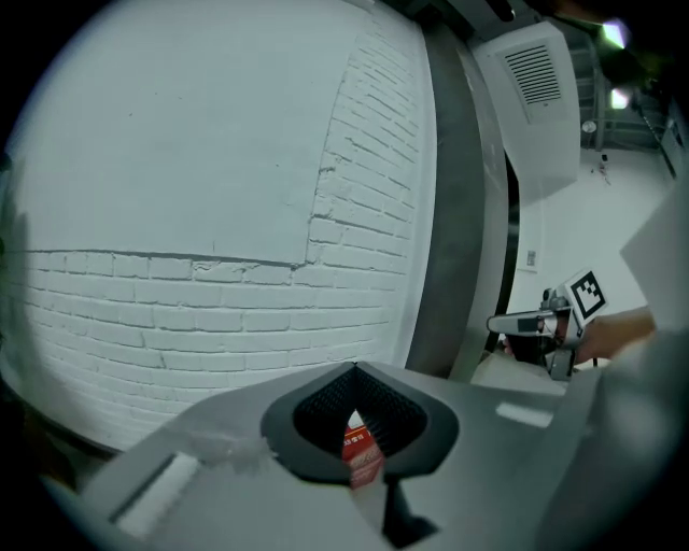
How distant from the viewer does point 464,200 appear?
1.492 ft

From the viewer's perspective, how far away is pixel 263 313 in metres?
0.376

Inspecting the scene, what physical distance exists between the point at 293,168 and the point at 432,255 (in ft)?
1.754

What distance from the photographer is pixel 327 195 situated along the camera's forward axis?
402mm

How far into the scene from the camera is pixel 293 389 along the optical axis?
6.9 centimetres

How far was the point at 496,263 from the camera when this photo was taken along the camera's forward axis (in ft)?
1.574

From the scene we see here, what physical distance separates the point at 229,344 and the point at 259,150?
1.599ft

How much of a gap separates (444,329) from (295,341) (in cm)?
49.0

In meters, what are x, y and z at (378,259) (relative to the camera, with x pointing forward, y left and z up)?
(0.514, -0.096, 0.053)

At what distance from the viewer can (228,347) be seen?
1.126 feet

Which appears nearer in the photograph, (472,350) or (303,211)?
(303,211)

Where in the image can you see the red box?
[360, 451]

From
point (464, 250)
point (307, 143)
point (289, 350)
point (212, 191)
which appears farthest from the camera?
point (464, 250)

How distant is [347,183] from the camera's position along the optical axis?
0.421 metres

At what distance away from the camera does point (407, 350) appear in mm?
623

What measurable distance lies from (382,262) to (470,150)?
1.745ft

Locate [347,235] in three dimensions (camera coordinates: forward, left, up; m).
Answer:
(0.449, 0.003, 0.117)

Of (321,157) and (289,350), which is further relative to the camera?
(289,350)
